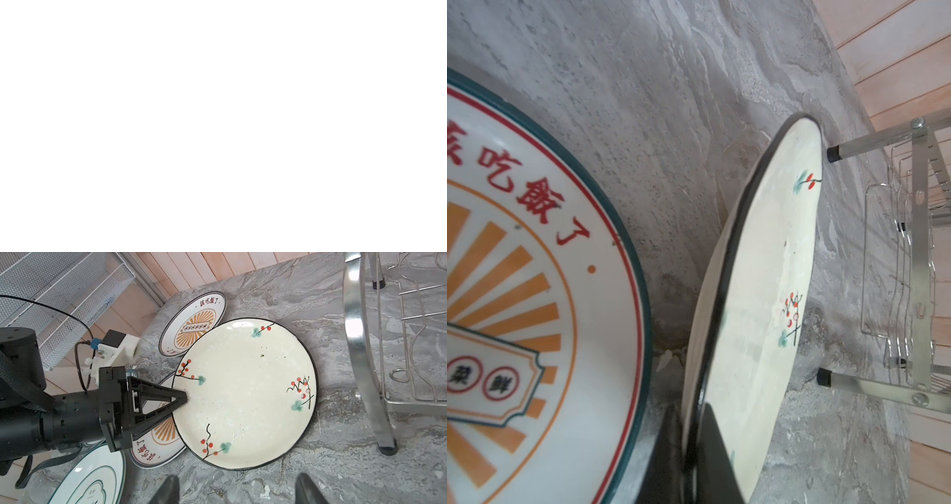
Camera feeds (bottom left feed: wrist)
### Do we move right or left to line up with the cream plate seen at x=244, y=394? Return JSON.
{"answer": "right"}

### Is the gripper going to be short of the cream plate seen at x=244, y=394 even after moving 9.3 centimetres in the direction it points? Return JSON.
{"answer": true}

